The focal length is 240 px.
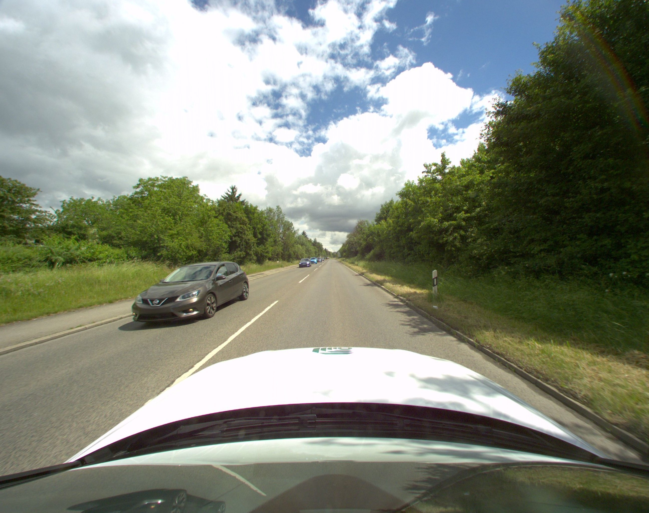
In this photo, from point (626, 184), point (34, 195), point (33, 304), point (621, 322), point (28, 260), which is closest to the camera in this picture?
point (621, 322)

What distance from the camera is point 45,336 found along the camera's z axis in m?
5.38

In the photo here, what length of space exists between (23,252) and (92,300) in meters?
5.62

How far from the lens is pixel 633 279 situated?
5703mm

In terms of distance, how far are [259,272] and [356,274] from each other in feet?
41.3

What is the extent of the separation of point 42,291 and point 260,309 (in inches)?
370

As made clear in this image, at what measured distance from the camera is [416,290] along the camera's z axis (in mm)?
9787

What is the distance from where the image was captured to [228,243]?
100 ft

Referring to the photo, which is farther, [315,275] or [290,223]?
[290,223]

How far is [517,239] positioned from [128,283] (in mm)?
18567

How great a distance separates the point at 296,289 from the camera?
1136 cm

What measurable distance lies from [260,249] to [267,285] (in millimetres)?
24683

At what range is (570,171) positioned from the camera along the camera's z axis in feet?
21.7

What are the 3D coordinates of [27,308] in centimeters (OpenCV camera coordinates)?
(-1037, 182, 835)

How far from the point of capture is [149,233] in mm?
18698

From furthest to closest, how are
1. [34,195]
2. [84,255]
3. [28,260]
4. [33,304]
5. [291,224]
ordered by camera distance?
[291,224], [34,195], [84,255], [28,260], [33,304]

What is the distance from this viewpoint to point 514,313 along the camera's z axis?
5.68 meters

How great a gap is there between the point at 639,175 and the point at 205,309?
10777 mm

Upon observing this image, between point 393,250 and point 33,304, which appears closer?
point 33,304

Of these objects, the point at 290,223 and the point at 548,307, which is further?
the point at 290,223

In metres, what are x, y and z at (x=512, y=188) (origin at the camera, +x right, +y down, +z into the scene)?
(5.88, -2.10, 7.78)

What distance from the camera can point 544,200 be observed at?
22.5ft

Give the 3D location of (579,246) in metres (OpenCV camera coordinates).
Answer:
(6.96, -0.23, 6.74)
